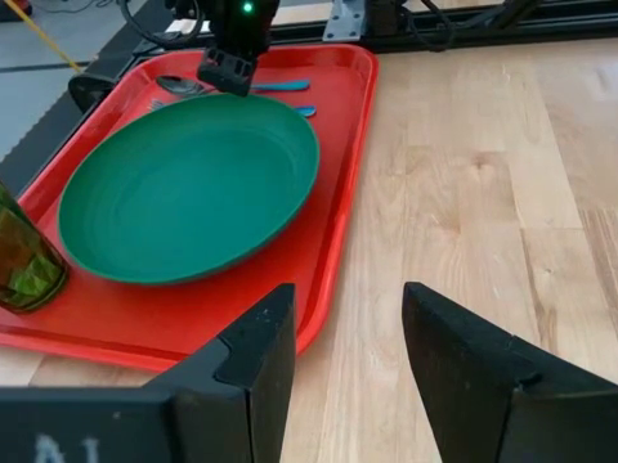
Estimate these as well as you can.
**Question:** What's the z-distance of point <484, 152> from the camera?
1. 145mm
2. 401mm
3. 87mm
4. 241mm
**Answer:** 2

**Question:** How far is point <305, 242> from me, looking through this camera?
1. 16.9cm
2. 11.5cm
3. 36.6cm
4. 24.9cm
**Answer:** 3

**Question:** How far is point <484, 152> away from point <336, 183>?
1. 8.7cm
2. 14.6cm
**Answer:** 2

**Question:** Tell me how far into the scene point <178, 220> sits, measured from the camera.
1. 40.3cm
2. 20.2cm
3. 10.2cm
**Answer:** 1

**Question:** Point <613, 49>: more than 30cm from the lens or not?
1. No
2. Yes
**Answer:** 2

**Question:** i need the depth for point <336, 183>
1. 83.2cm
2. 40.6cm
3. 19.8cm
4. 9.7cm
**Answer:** 2

